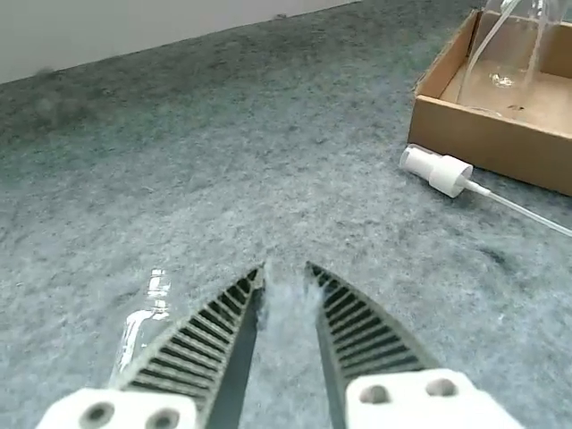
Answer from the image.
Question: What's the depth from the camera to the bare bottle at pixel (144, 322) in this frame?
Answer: I'd estimate 8.5 inches.

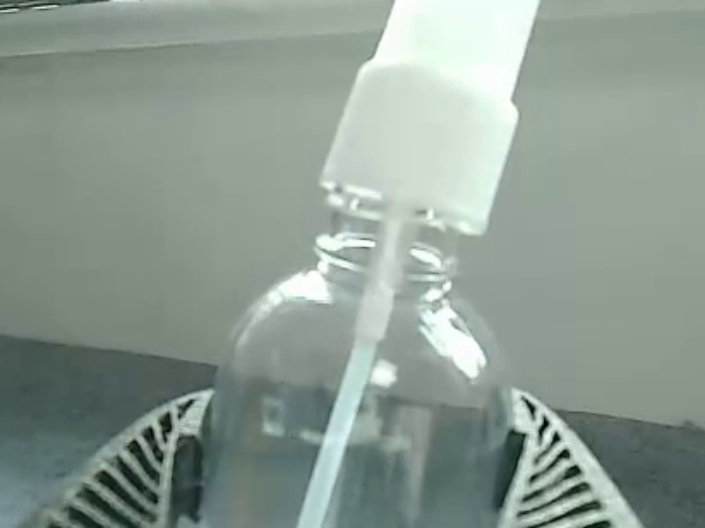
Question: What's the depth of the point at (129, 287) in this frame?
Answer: I'd estimate 23.5 inches.

